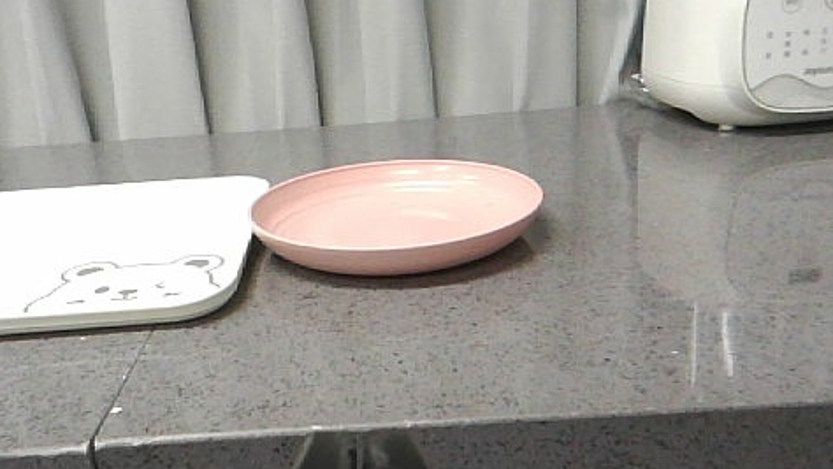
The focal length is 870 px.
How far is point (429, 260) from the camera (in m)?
0.506
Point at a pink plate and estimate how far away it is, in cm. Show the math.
Position in the image: (403, 216)
Edges: (252, 217), (531, 217)
Span in the image = 531 - 252 = 279 px
Physical span ≈ 18.8 cm
Depth = focal length * physical span / span in the image = 870 * 18.8 / 279 = 58.6 cm
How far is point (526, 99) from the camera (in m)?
0.966
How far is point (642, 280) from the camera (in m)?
0.498
